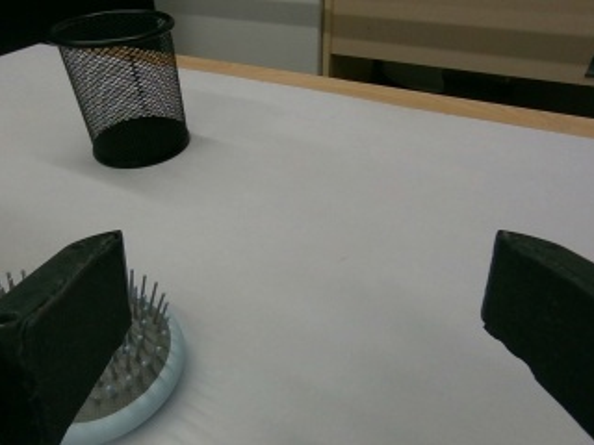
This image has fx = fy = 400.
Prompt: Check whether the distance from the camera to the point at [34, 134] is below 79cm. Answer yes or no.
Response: yes

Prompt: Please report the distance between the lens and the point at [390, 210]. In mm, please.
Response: 265mm

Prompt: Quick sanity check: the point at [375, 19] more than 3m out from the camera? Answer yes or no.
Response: no

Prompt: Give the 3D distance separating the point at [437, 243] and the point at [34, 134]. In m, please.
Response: 0.357m

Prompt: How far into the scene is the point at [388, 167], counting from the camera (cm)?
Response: 30.5cm

